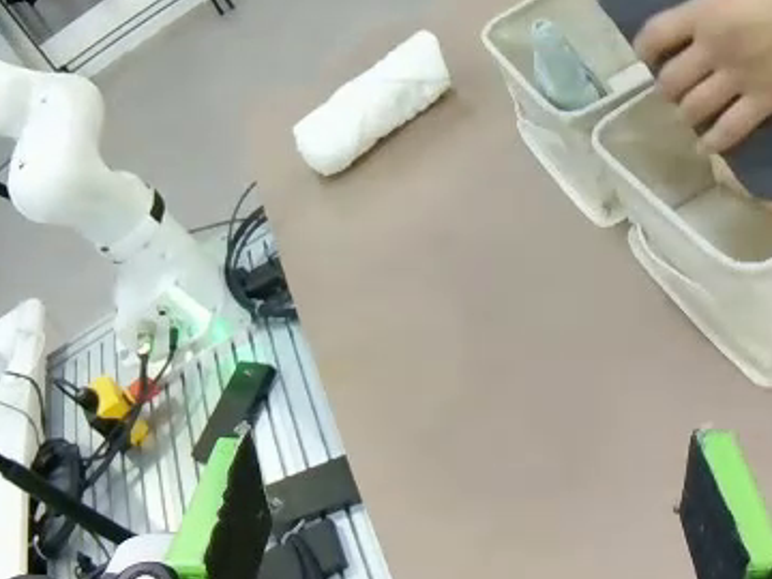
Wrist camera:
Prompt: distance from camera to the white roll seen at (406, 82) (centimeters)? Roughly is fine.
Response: 95

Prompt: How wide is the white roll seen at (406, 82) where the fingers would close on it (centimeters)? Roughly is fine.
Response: 8

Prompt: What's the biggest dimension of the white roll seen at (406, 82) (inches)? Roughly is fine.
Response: 8

